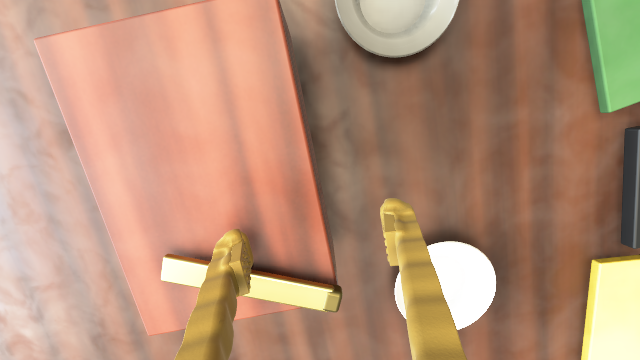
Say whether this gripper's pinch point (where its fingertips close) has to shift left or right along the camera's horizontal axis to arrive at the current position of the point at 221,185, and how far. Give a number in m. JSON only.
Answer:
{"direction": "left", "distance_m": 0.059}

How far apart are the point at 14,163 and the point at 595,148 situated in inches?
21.79

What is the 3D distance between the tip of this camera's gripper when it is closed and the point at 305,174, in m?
0.037

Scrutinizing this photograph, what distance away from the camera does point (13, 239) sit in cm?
28.2

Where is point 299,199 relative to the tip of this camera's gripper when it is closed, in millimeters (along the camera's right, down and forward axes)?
(-11, -20, 8)

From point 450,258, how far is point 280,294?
191 mm

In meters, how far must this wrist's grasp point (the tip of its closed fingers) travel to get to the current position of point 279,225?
0.027

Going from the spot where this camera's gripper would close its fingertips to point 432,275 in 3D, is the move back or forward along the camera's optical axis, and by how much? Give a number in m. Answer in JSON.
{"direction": "back", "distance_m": 0.076}

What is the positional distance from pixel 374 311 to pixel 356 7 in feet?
0.965

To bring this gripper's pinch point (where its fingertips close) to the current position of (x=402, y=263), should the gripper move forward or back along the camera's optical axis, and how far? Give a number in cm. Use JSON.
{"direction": "back", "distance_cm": 6.2}

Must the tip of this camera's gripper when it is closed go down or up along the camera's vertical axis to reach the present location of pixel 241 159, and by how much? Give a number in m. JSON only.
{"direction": "up", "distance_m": 0.045}

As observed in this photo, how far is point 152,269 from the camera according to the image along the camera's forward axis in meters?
0.188

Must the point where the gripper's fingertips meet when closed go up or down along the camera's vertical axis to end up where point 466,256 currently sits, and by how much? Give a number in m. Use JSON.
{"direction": "down", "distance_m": 0.042}

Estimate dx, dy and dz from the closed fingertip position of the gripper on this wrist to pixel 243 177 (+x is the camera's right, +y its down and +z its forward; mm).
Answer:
(-45, -34, 4)

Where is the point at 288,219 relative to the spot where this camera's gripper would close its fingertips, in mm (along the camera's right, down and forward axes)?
(-18, -7, 11)

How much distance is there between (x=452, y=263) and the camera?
287 mm

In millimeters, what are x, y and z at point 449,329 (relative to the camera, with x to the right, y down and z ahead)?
(33, 38, 72)

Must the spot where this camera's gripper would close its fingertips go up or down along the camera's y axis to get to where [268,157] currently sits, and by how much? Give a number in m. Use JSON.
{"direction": "up", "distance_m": 0.046}

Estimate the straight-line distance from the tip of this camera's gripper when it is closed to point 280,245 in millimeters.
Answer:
30

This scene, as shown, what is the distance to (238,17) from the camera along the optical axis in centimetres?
15.5
